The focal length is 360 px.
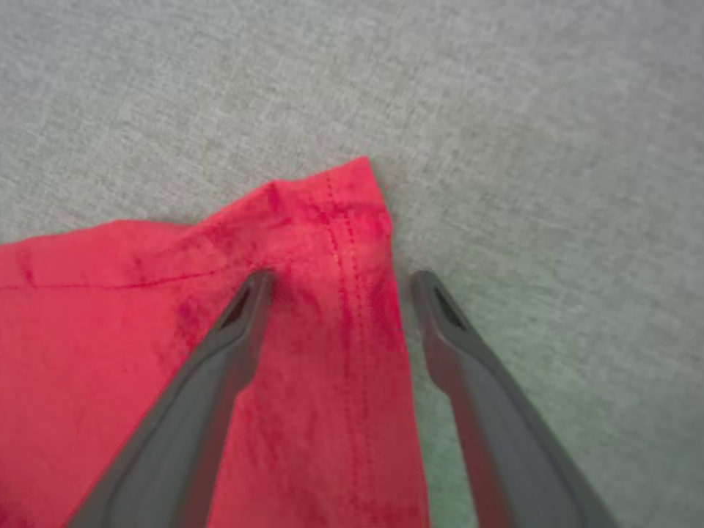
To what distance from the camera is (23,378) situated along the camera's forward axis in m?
0.106

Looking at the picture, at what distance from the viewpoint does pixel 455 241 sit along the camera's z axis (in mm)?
99

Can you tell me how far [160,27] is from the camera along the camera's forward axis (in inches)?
4.18

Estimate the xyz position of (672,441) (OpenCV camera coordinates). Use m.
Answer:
(0.086, 0.048, 0.096)

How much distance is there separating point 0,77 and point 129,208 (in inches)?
2.68

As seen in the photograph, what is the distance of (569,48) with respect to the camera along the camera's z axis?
101 millimetres

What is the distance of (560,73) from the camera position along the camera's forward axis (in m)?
0.101

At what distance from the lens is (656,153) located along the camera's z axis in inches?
3.89

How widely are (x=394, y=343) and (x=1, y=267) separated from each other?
125 millimetres

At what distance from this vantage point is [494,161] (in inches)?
3.93

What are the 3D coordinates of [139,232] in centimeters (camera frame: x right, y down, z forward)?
(-6.2, -0.9, 10.1)

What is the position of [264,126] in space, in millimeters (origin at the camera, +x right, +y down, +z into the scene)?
(-26, -40, 103)

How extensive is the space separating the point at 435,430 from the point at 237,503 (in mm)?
62

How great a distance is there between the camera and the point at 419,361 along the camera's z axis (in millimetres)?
102

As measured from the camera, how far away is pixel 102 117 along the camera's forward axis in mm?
106

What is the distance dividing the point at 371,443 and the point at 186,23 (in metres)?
0.136

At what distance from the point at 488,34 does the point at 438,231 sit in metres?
0.059

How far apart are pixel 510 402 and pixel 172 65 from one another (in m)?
0.126
